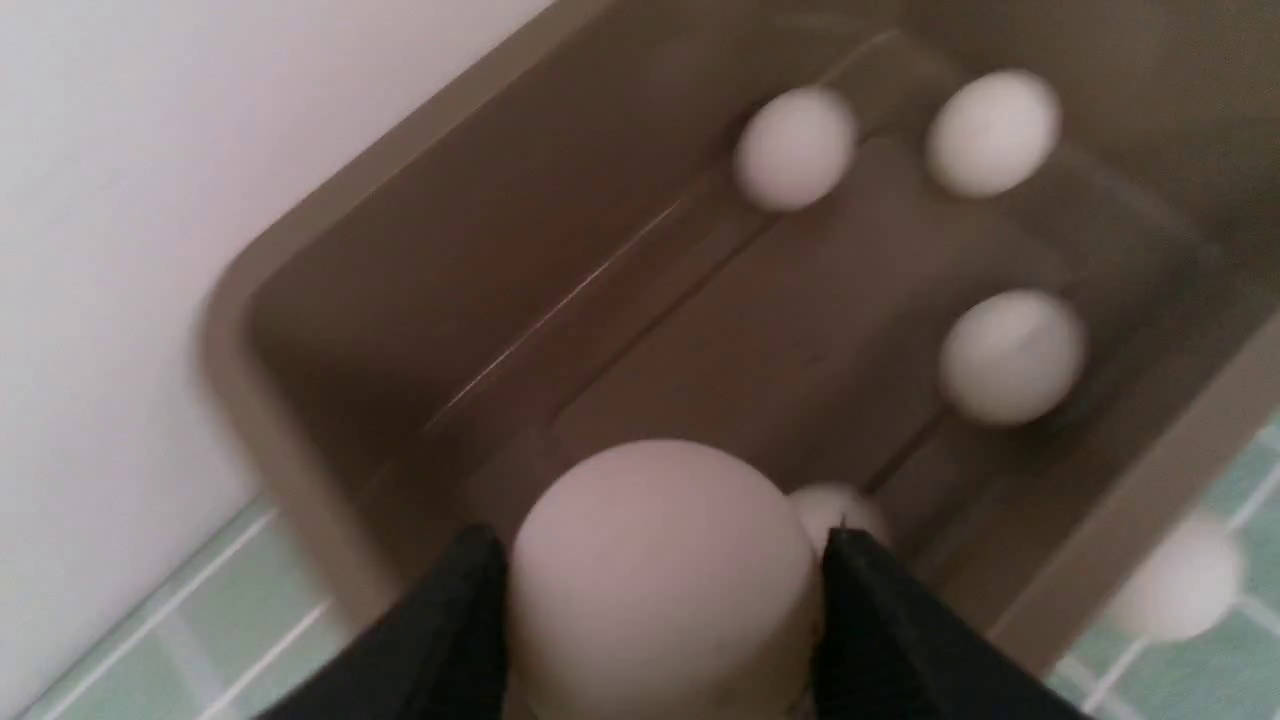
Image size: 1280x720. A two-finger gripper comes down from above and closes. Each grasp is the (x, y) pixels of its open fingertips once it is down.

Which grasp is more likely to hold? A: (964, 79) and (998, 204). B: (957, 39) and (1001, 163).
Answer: A

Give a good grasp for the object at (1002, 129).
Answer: [[905, 124], [1078, 156]]

